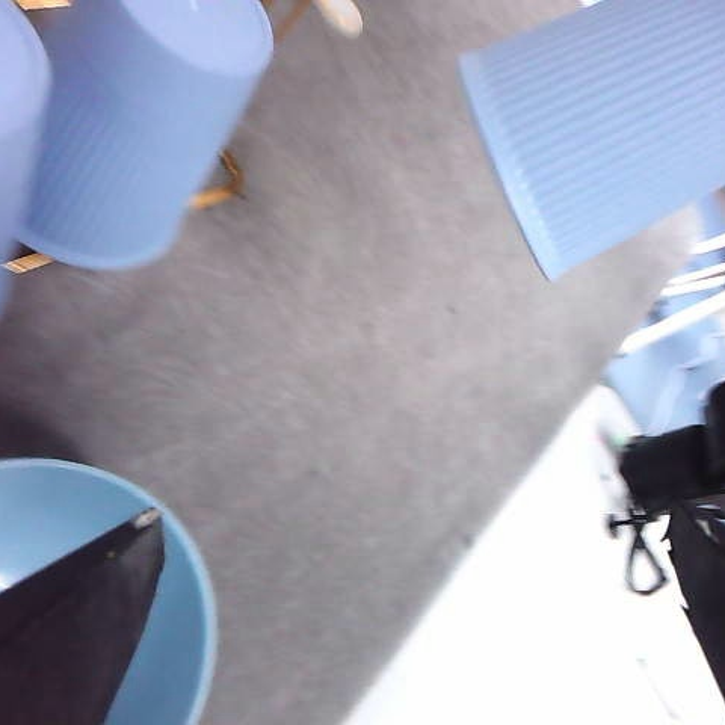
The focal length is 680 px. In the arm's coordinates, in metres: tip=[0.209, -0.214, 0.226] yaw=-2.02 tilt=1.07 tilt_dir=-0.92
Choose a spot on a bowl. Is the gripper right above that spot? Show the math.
Bowl: at (186, 618)
Going straight down, the gripper lands at: (66, 665)
Error right in the image ~ 0.024 m
Error up in the image ~ 0.013 m
Image right, in the arm's axes = (cos(yaw), sin(yaw)) = (cos(-2.02), sin(-2.02)) = (-0.434, -0.901)
Image up, in the arm's axes = (-sin(yaw), cos(yaw)) = (0.901, -0.434)
Move = error right * image right + error up * image up = 0.024 * (-0.434, -0.901) + 0.013 * (0.901, -0.434) = (0.001, -0.027) m
New position = tip + move = (0.209, -0.214) + (0.001, -0.027) = (0.210, -0.241) m
Length of the move = sqrt(0.001**2 + (-0.027)**2) = 0.027 m
Lined up (within 0.02 m)? 0.027 >= 0.02, so no
